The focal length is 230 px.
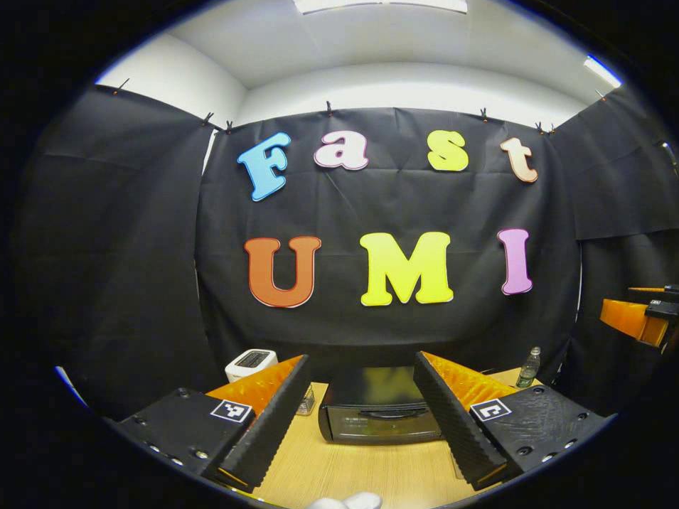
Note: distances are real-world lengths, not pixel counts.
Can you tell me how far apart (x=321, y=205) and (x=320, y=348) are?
0.601 metres

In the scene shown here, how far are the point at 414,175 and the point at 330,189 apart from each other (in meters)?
0.326

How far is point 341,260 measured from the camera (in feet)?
2.609

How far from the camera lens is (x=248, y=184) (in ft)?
2.905

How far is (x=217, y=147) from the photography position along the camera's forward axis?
2.881 feet

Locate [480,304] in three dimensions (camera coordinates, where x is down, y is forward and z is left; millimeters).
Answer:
(209, 697, -512)

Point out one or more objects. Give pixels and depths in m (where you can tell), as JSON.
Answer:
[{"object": "black glass-fronted electric oven", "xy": [378, 414]}, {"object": "toaster", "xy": [250, 363], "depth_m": 0.585}]

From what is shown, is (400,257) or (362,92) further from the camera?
(362,92)

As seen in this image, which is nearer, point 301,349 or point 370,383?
point 370,383

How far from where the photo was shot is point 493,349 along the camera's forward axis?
66.6cm

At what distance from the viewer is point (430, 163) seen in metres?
0.788

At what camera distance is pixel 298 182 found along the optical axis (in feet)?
2.784

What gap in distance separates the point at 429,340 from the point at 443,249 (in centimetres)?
38.2

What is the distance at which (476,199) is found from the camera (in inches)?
28.99

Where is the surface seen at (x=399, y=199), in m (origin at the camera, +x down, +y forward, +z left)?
(-0.232, 0.792, -0.216)

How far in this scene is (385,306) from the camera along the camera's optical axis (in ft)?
2.471

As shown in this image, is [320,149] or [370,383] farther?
[320,149]

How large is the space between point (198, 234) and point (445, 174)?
105.2 centimetres
